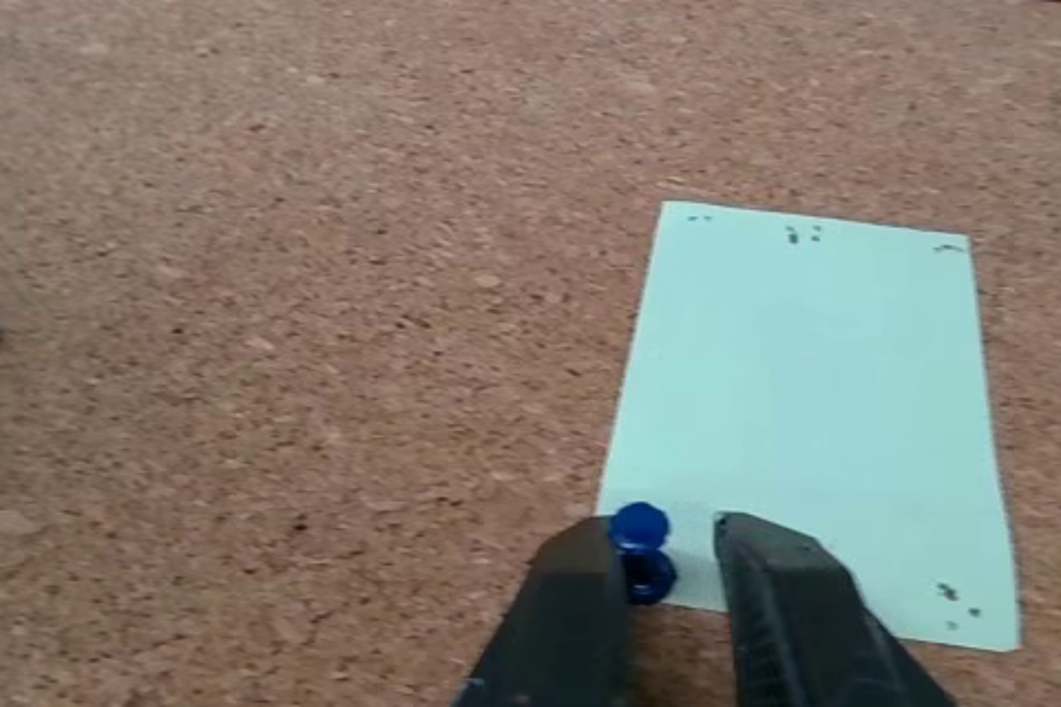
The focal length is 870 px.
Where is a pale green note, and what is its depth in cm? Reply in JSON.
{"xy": [807, 378], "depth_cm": 12.3}
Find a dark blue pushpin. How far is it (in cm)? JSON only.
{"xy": [637, 526], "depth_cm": 9.5}
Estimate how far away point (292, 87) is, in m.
0.17
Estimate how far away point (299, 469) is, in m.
0.12
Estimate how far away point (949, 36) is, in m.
0.18
